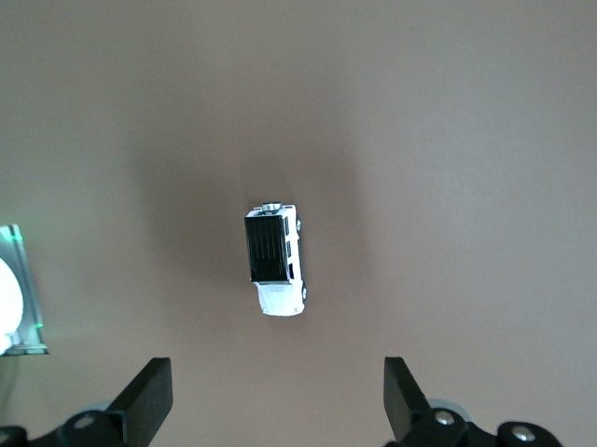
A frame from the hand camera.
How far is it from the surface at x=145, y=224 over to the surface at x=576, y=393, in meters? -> 0.523 meters or so.
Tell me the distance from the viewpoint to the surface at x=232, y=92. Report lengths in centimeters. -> About 40.2 centimeters from the camera.
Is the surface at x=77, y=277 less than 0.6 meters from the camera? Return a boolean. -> true
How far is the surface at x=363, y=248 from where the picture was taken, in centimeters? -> Around 39.9 centimeters.
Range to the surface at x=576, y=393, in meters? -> 0.373 meters or so.
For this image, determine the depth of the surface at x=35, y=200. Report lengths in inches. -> The depth is 19.4 inches.
